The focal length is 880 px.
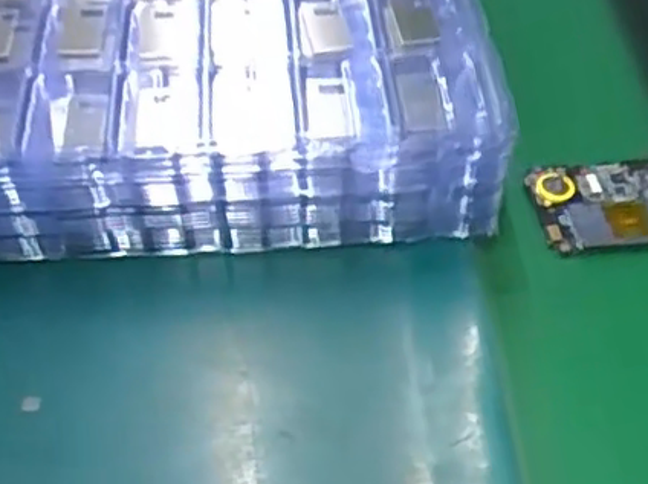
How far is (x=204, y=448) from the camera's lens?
39.1 centimetres

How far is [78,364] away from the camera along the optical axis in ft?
1.40

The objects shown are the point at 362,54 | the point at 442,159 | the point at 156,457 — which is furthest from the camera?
the point at 362,54

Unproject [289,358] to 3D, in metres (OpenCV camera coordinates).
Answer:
(-0.017, 0.057, 0.429)

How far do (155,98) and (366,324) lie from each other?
16.0 cm

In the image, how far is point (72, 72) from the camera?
1.557ft

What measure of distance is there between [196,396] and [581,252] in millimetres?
221

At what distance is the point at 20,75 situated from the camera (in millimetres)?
462

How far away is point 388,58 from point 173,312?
0.17 m

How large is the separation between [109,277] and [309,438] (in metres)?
0.15

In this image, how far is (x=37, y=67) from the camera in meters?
0.47

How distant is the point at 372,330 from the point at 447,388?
50 mm

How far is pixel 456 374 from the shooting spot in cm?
41.7

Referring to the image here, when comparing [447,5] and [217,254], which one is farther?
[447,5]

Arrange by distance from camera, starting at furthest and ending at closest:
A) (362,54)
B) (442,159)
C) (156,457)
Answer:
(362,54), (442,159), (156,457)

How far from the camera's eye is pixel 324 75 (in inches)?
18.83

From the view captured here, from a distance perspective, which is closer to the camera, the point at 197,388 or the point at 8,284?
the point at 197,388

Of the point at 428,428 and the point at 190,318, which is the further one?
the point at 190,318

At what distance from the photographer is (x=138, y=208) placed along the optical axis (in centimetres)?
44.0

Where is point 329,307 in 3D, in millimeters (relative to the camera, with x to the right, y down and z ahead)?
(3, 34, 457)

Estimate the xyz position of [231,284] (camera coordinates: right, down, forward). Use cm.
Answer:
(-5.0, 2.3, 47.3)

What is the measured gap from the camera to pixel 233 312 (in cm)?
45.9

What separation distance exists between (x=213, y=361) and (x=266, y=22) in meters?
0.20
